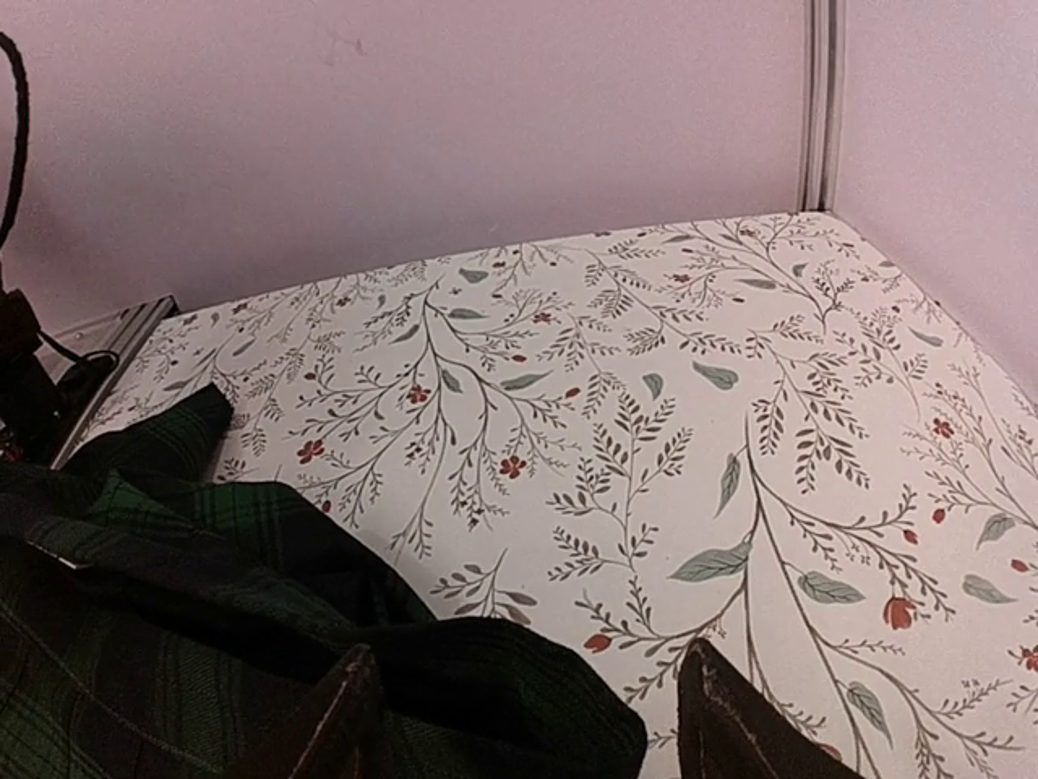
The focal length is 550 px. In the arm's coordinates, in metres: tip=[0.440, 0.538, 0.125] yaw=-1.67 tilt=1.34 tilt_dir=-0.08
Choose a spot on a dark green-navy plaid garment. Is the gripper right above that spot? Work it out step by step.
Dark green-navy plaid garment: at (182, 615)
Going straight down, the gripper lands at: (553, 743)
Error right in the picture ≈ -0.122 m
Error up in the picture ≈ 0.031 m
Picture right, in the arm's axes = (cos(yaw), sin(yaw)) = (cos(-1.67), sin(-1.67)) = (-0.099, -0.995)
Picture up, in the arm's axes = (-sin(yaw), cos(yaw)) = (0.995, -0.099)
Move = error right · picture right + error up · picture up = -0.122 · (-0.099, -0.995) + 0.031 · (0.995, -0.099) = (0.043, 0.118) m
Target = tip + move = (0.440, 0.538) + (0.043, 0.118) = (0.483, 0.656) m
Length of the move = √(0.043² + 0.118²) = 0.126 m
Lined up (within 0.02 m)? 0.126 ≥ 0.02, so no
